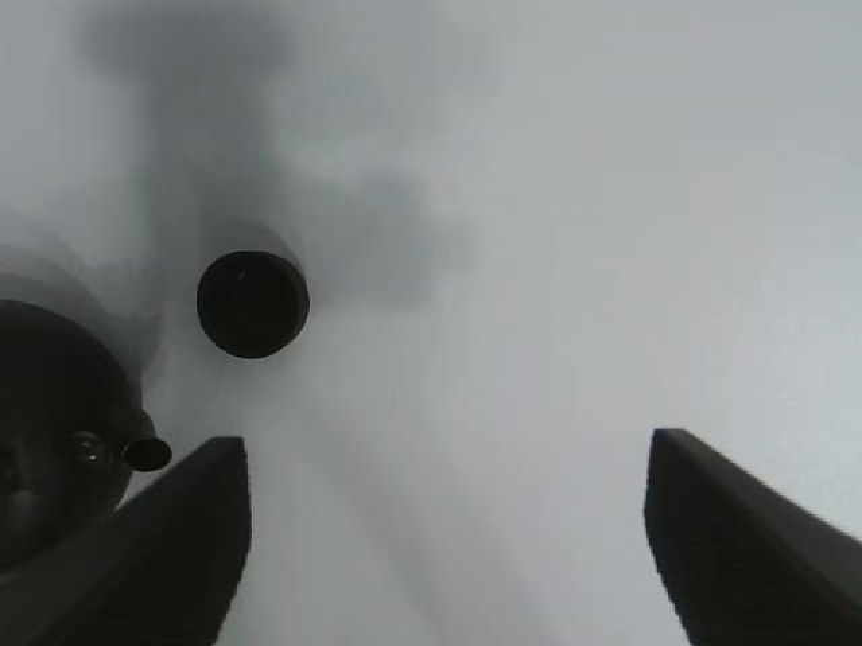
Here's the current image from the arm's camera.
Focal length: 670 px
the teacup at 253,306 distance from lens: 12.3in.
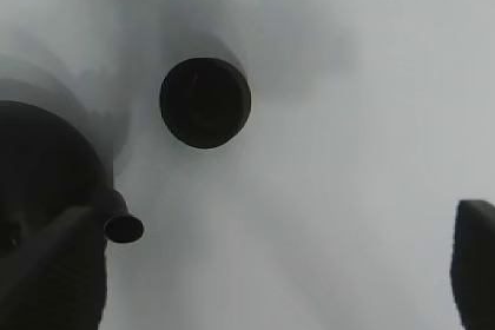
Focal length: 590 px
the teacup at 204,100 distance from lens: 12.8in.
